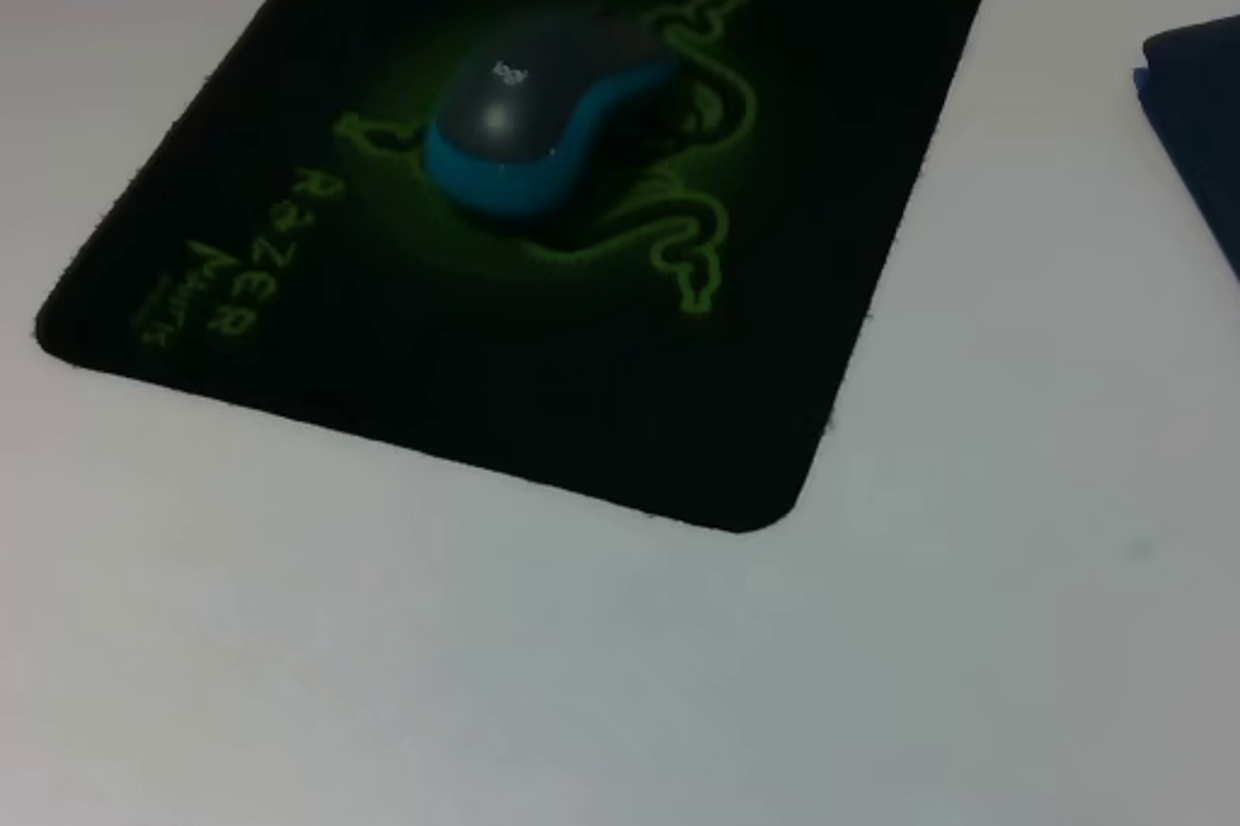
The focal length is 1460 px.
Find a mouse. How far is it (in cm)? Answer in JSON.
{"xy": [529, 105], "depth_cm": 45.0}
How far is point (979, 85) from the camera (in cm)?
49.8
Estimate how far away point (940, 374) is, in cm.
43.5
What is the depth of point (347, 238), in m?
0.472
